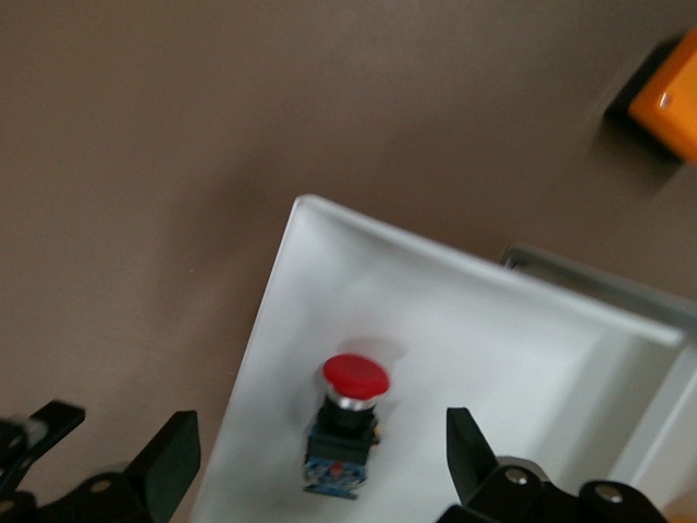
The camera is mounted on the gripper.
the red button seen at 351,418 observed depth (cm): 25
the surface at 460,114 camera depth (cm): 37
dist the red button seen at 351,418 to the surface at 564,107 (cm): 32
